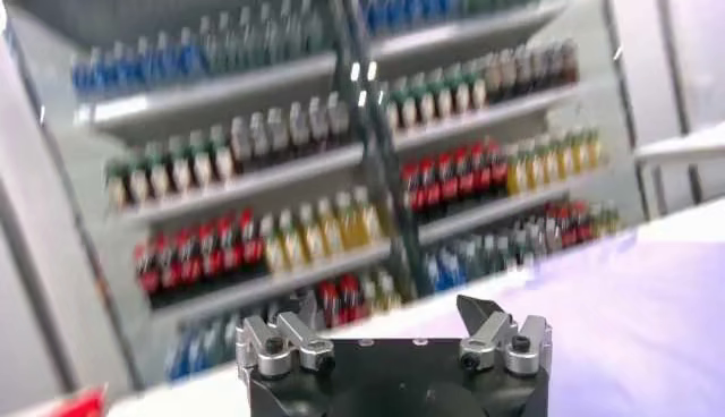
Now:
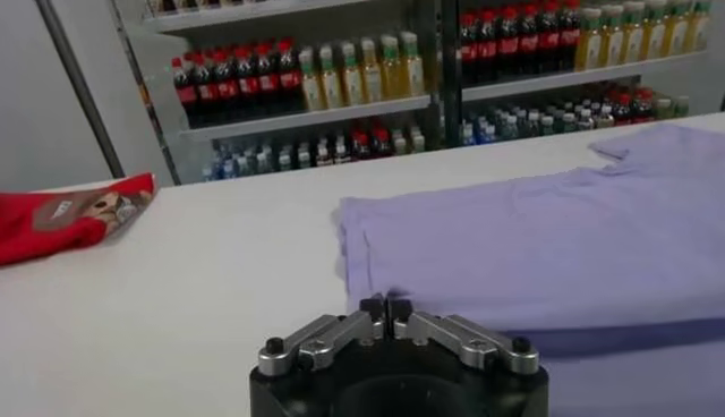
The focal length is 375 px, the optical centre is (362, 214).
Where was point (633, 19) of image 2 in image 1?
[545, 149]
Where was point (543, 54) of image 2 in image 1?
[480, 188]
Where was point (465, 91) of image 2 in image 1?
[420, 229]
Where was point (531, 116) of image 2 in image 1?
[487, 239]
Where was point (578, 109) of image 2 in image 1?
[527, 226]
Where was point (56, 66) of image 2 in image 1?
[9, 271]
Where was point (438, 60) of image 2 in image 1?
[390, 208]
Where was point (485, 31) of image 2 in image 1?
[426, 177]
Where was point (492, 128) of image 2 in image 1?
[454, 258]
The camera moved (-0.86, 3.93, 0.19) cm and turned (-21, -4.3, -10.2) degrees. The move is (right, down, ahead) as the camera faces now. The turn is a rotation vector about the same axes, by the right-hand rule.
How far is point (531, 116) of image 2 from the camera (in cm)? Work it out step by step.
Match in image 1: (487, 239)
Lens distortion: small
With the camera's turn undone = (487, 239) rotated by (21, 4.3, 10.2) degrees = (530, 124)
Shift in y = 124 − 116 = 8 px, too small to triangulate
Estimated depth ≈ 135.3 cm
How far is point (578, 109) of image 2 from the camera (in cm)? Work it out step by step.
Match in image 1: (527, 226)
Lens distortion: small
With the camera's turn undone = (527, 226) rotated by (21, 4.3, 10.2) degrees = (578, 117)
Shift in y = 117 − 109 = 8 px, too small to triangulate
Estimated depth ≈ 140.7 cm
